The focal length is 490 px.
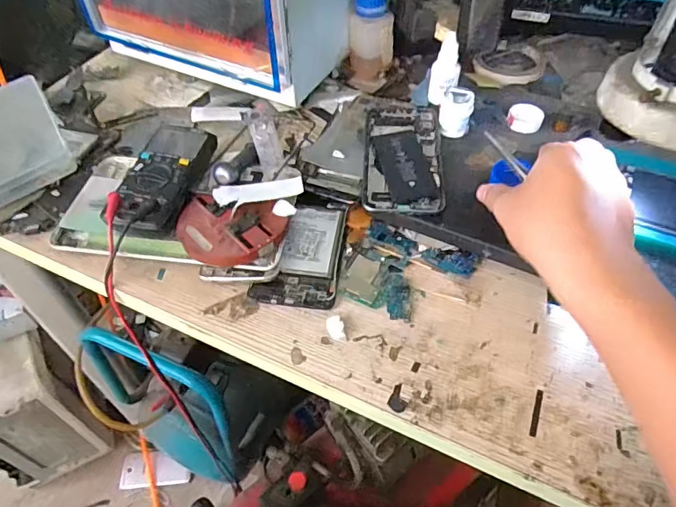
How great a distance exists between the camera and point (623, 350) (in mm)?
280

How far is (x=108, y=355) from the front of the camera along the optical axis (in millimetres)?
768

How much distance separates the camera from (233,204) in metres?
0.427

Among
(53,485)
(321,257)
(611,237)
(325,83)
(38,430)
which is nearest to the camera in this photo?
(611,237)

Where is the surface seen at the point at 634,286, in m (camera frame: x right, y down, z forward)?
(0.171, 0.019, 0.285)

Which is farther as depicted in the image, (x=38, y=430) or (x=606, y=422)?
(x=38, y=430)

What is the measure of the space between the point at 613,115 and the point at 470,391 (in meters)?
0.214

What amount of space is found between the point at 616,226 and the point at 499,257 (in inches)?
4.55

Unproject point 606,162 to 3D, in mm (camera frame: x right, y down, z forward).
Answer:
(193, -66, 354)

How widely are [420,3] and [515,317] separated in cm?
38.3

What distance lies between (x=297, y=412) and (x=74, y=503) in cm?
48.5

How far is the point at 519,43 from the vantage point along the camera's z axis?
2.102 feet

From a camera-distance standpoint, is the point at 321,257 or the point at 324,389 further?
the point at 321,257

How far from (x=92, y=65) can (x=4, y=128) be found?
158mm

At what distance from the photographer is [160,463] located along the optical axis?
3.384 ft

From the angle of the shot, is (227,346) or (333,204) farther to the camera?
(333,204)

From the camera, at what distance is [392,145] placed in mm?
487

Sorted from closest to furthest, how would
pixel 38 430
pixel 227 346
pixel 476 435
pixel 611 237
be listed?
pixel 611 237 < pixel 476 435 < pixel 227 346 < pixel 38 430

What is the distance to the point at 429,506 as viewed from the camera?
771 mm

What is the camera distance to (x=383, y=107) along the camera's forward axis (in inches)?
21.12

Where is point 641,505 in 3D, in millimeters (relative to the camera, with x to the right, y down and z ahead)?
(190, 158, 309)

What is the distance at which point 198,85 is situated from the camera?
0.605 meters

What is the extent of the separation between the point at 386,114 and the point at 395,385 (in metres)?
0.290
